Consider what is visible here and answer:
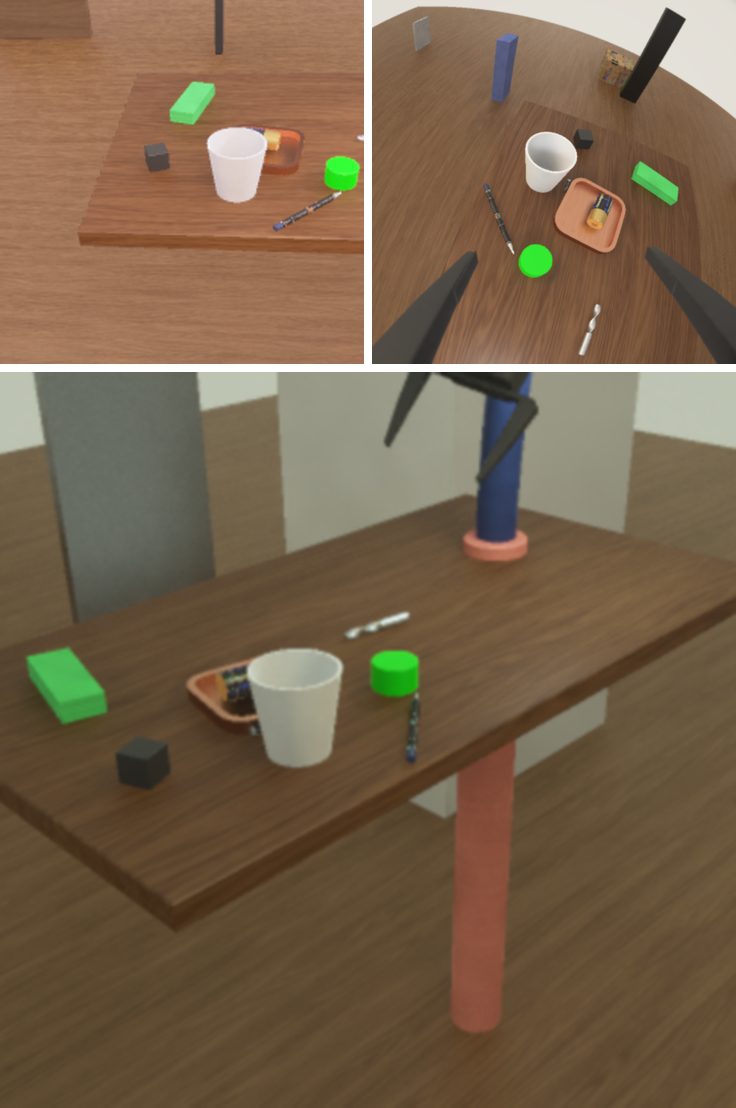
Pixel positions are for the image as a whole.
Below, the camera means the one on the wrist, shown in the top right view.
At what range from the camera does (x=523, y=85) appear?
2029 mm

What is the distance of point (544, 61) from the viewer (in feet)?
8.02

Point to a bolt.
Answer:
[567, 184]

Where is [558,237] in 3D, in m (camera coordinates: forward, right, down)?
(0.366, 0.008, 0.099)

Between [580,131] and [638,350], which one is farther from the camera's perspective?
[580,131]

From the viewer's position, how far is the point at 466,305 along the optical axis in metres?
0.27

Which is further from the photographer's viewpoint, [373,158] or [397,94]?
[397,94]

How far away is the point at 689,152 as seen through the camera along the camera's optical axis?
2.25 m

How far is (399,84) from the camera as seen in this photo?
165.1 centimetres

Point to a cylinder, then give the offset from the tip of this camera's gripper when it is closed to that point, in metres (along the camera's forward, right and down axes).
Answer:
[535,261], offset (0.190, -0.034, 0.077)

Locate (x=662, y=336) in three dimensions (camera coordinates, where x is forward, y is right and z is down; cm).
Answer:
(30.0, 21.5, 30.4)

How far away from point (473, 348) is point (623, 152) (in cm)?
53.6

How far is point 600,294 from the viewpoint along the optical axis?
1.075ft

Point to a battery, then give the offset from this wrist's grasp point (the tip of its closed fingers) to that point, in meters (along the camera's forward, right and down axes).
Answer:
(599, 211), offset (0.260, 0.077, 0.011)

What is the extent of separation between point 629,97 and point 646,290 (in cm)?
252.1

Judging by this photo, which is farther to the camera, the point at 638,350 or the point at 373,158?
the point at 373,158

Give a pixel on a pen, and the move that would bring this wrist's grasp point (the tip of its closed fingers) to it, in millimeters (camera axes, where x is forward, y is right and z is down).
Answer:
(498, 217), offset (234, -100, 17)

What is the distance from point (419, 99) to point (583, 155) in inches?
73.78

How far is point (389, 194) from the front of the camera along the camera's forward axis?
1.11 metres

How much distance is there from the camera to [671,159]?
1.896 ft

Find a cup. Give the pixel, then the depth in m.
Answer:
(549,158), 0.416 m

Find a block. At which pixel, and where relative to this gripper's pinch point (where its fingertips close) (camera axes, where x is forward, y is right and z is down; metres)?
(583,138), offset (0.351, 0.060, -0.139)

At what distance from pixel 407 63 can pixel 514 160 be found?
8.705 feet
